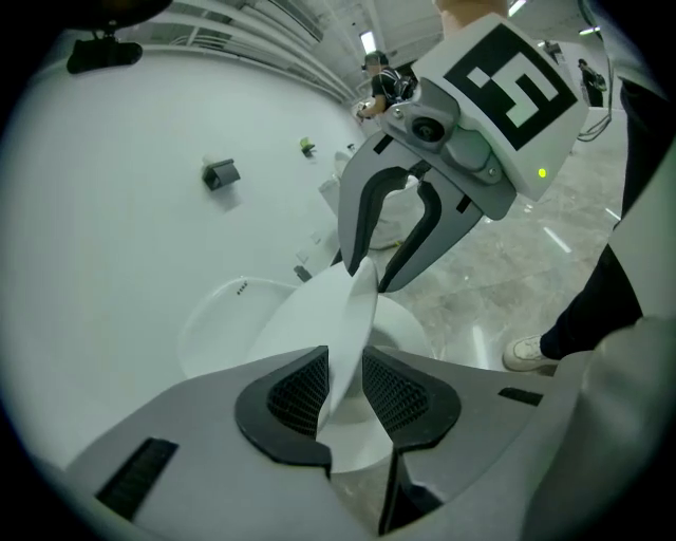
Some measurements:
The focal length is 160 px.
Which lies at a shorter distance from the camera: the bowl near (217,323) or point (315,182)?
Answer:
the bowl near (217,323)
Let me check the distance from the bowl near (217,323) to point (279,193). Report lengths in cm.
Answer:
99.7 cm
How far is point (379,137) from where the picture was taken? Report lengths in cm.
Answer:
9.3 cm
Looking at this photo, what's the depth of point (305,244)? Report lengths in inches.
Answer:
46.7 in
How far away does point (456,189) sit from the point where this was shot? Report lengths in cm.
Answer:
8.1 cm
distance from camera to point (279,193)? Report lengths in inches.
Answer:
41.8 in
